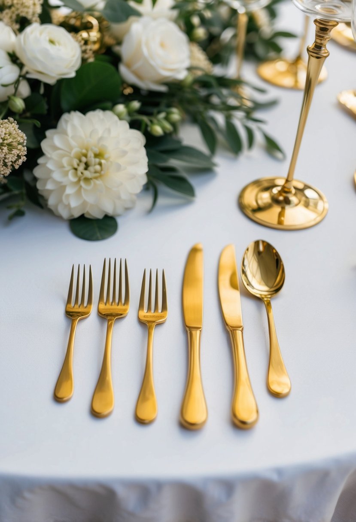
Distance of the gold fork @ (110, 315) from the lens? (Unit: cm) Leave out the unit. 66.3
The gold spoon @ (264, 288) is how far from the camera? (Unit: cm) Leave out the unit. 69.3
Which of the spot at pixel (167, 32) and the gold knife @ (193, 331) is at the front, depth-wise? gold knife @ (193, 331)
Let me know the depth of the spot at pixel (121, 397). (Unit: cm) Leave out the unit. 60.5
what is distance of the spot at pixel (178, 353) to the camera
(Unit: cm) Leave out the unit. 64.1
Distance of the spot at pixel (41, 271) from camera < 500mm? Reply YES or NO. NO
